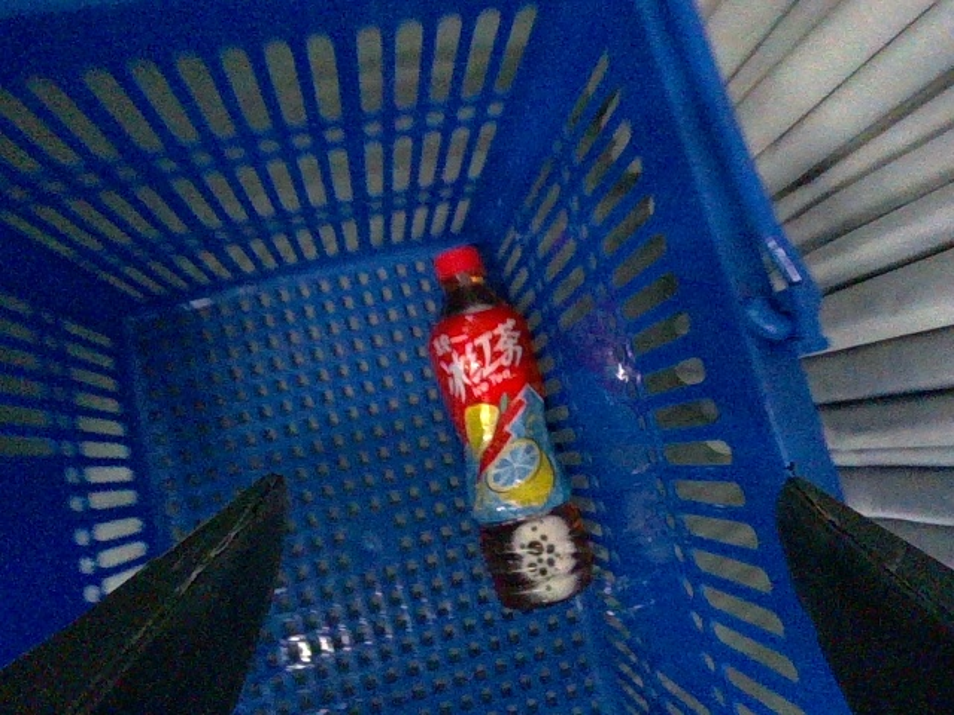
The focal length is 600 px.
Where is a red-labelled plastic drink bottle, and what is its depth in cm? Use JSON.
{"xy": [534, 542], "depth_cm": 33.8}
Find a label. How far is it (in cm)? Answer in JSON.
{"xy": [482, 350], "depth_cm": 34.9}
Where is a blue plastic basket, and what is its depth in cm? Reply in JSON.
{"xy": [236, 179], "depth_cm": 28.4}
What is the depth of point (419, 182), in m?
0.36
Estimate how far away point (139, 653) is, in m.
0.06
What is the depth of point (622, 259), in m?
0.26
